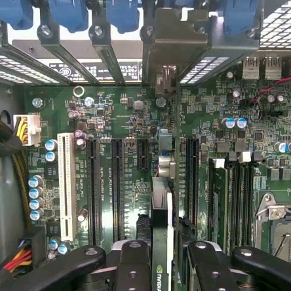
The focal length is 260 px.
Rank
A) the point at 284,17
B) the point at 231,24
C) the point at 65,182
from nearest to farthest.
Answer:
the point at 231,24, the point at 284,17, the point at 65,182

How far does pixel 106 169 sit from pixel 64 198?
0.130 feet

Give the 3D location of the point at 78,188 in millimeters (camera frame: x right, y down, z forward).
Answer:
(-56, 36, 217)

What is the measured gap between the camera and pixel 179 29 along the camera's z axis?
0.331ft

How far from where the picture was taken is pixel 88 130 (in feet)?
0.699

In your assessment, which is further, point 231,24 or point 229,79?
point 229,79

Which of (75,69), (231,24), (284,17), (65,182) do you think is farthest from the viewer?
(65,182)

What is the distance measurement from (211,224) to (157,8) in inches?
7.07

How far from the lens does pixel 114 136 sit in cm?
21.4

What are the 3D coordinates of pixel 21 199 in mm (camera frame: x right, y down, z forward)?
(-103, 45, 215)

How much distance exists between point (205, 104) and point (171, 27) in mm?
120

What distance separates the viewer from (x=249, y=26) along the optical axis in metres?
0.095

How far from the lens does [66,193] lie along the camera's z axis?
0.679 ft

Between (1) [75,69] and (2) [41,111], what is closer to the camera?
(1) [75,69]

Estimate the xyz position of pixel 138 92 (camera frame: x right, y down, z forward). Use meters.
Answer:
(-0.006, -0.043, 0.211)

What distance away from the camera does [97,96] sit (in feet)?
0.693

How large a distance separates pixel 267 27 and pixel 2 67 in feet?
0.475

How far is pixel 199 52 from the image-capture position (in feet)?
0.368

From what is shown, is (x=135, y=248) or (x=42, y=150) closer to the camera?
(x=135, y=248)

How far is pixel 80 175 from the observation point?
0.216 meters

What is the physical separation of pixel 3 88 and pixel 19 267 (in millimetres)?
132

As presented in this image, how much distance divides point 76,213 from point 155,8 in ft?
0.568

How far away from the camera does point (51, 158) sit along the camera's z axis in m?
0.207
